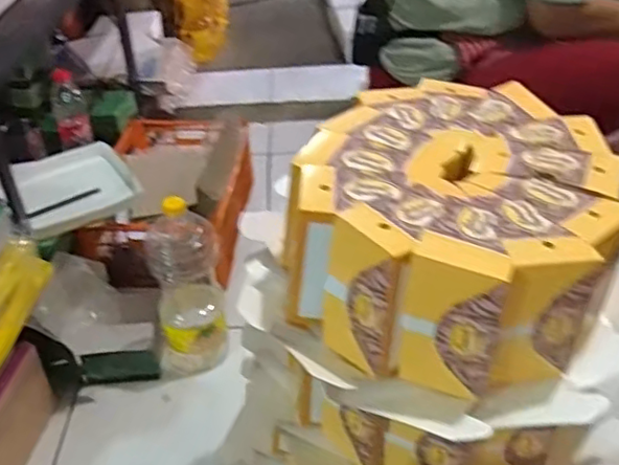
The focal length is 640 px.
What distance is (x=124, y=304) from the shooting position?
1.024 meters

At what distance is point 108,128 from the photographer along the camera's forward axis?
137.2cm

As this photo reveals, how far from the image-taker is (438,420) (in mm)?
505

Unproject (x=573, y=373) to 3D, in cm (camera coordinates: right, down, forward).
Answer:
(22.0, 11.8, 55.1)

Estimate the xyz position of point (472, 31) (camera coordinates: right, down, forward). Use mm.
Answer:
(292, -361, 1178)

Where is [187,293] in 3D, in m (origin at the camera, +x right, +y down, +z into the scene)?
(-0.199, 0.100, 1.040)

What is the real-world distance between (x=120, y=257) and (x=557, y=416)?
838 mm

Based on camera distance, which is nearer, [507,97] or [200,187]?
[507,97]

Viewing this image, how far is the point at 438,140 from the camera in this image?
0.611 m

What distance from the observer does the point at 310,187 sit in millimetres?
536

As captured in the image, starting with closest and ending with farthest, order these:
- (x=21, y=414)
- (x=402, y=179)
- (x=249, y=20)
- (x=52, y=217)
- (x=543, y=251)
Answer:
(x=543, y=251) → (x=402, y=179) → (x=21, y=414) → (x=52, y=217) → (x=249, y=20)

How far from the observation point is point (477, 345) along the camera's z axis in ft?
1.605

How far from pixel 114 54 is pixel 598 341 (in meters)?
1.243

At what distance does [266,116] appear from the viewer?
1.729 m

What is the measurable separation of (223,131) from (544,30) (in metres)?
0.617

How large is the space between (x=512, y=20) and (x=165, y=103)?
84.6 cm

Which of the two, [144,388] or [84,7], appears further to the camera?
[84,7]

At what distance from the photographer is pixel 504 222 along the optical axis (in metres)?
0.506

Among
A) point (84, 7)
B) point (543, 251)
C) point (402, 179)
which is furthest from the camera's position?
point (84, 7)

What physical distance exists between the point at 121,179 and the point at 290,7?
1.680 metres

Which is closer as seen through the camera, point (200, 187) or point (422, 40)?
point (200, 187)

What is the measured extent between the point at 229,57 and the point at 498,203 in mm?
2218

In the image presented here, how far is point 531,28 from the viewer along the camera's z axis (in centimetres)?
118.2
